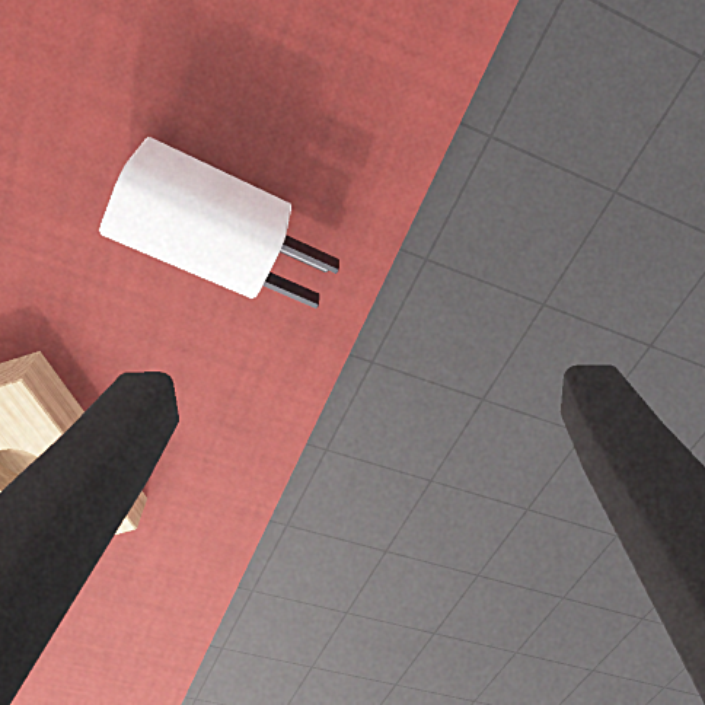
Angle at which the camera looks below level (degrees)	55 deg
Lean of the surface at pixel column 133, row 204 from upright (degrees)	89 deg
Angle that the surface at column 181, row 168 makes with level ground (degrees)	90 deg
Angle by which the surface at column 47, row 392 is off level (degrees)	90 deg
